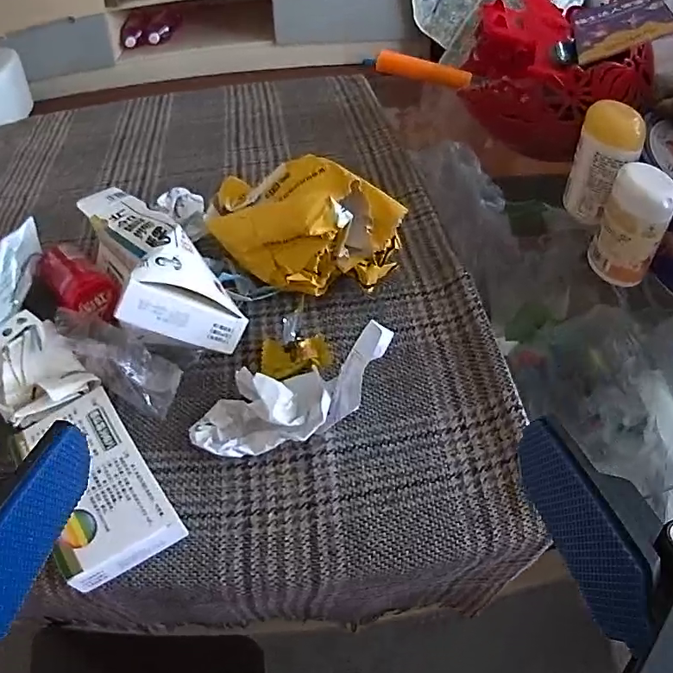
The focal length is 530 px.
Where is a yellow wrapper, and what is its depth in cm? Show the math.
Position in the image: (313, 223)
Edge pixels: (280, 289), (334, 162)
Span in pixels = sqrt((334 - 280)^2 + (289 - 162)^2) = 138 px
Physical span ≈ 8.5 cm
Depth = focal length * physical span / span in pixels = 530 * 8.5 / 138 = 32.6 cm
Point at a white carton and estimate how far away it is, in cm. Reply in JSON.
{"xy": [170, 292], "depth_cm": 26.4}
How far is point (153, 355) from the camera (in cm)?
27.0
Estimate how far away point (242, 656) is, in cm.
31.6
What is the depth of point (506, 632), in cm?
47.8
